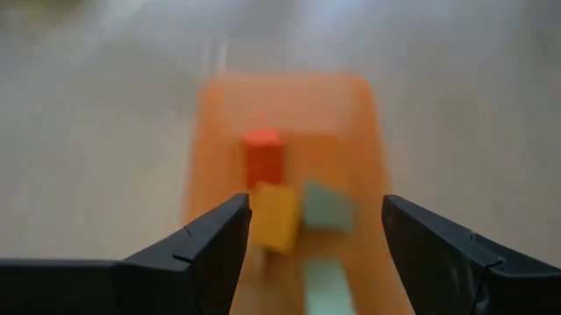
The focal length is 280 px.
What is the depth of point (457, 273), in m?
0.07
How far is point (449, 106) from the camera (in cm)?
28.3
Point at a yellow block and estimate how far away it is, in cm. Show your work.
Location: (275, 209)
Opposite edges: (268, 248), (279, 186)
Apparent size = √((279 − 268)² + (248 − 186)²) = 63 px
Physical size ≈ 4.3 cm
Distance from the camera = focal length × physical size / apparent size = 280 × 4.3 / 63 = 19.1 cm
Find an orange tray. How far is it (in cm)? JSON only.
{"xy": [316, 105], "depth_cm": 23.7}
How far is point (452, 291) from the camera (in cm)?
6.7
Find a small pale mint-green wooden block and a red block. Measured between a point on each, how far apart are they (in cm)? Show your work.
Small pale mint-green wooden block: at (328, 292), depth ≈ 18.8 cm
Red block: at (264, 147), depth ≈ 25.0 cm
Difference across the image ≈ 11.0 cm
Depth difference = 25.0 − 18.8 = 6.2 cm
Straight-line distance = √(difference across the image² + depth difference²) = √(11.0² + 6.2²) = 12.6 cm
